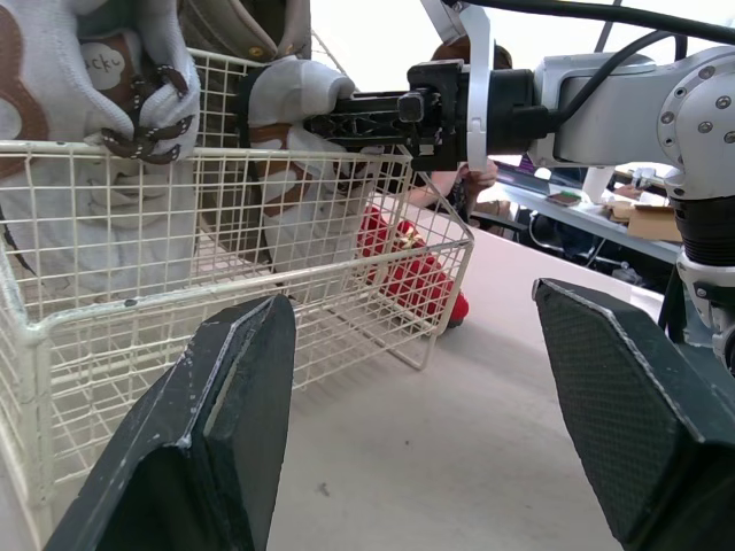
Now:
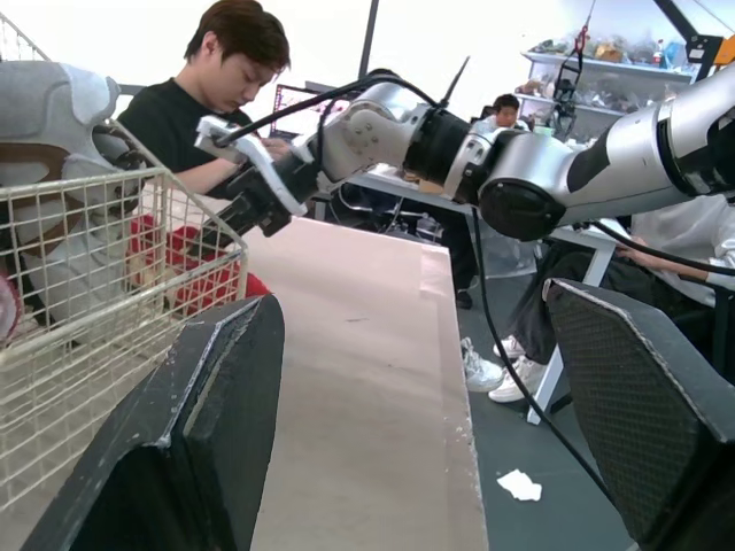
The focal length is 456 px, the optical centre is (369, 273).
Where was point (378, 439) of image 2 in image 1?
[571, 463]
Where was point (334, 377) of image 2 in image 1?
[526, 390]
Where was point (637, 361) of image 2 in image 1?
on the gripper
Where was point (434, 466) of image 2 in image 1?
hidden
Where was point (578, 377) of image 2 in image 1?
on the gripper
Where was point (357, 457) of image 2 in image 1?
[547, 473]
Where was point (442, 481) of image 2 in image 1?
hidden
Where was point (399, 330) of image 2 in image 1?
hidden
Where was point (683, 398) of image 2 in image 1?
on the gripper
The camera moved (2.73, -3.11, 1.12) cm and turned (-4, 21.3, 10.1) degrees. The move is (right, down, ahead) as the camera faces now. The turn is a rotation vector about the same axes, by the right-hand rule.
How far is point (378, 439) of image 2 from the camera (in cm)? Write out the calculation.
Same point in image 1: (571, 463)
Lens distortion: small
Without the rotation = (571, 463) rotated by (4, -21.3, -10.1) degrees = (411, 391)
Parallax in y = 391 - 439 = -48 px
Pixels from centre = 391 - 273 = 118 px
Depth = (focal length × move down - pixels from centre × move ahead) / parallax = (456 × (-3.11) - 118 × 1.12) / (-48) = (-1418.16 - 132.16) / (-48) = -1550.32 / (-48) = 32.3 cm
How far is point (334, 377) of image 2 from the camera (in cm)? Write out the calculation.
Same point in image 1: (526, 390)
Lens distortion: small
Without the rotation = (526, 390) rotated by (4, -21.3, -10.1) degrees = (364, 338)
Parallax in y = 338 - 377 = -39 px
Pixels from centre = 338 - 273 = 65 px
Depth = (focal length × move down - pixels from centre × move ahead) / parallax = (456 × (-3.11) - 65 × 1.12) / (-39) = (-1418.16 - 72.8) / (-39) = -1490.96 / (-39) = 38.2 cm
